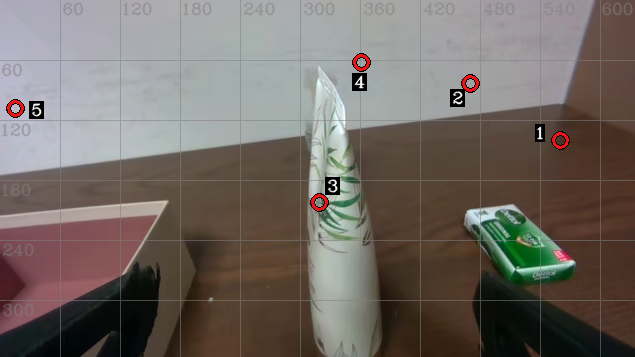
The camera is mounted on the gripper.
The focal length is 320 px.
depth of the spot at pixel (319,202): 168 millimetres
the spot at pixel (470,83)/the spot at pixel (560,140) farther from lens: the spot at pixel (470,83)
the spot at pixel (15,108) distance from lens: 537 millimetres
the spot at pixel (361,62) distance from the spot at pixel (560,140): 338 millimetres
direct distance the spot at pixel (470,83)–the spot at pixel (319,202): 531 millimetres
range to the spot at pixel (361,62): 544 millimetres
